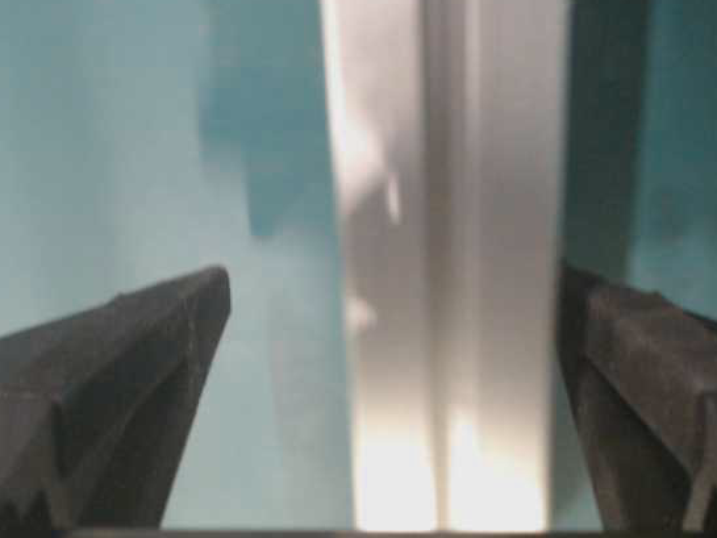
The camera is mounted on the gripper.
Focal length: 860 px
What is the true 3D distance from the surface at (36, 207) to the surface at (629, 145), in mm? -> 122 millimeters
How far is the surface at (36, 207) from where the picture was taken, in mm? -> 180 millimeters
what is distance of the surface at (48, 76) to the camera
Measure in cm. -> 16.9 centimeters
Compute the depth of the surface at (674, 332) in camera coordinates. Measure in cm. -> 10.9 centimeters
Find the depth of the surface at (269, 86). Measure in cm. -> 16.7 centimeters
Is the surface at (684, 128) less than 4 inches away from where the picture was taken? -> no
